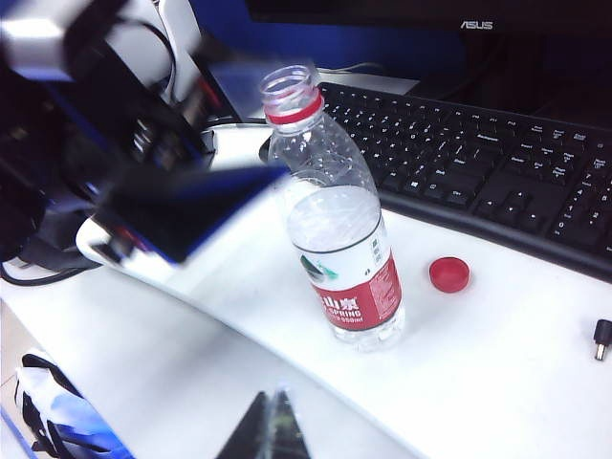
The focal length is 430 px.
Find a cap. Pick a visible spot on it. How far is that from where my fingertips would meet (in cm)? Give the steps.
Where the fingertips would meet: at (270, 397), depth ≈ 9.6 cm
Cap: at (448, 273), depth ≈ 37.3 cm
Forward = object depth − fingertip depth = 37.3 − 9.6 = 27.7 cm
Right of the fingertips ≈ 12.7 cm
Down from the fingertips ≈ 0.2 cm
Total distance = √(forward² + right² + down²) = √(27.7² + 12.7² + 0.2²) = 30.5 cm
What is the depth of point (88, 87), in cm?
23.1
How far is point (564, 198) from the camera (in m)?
0.38
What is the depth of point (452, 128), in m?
0.47
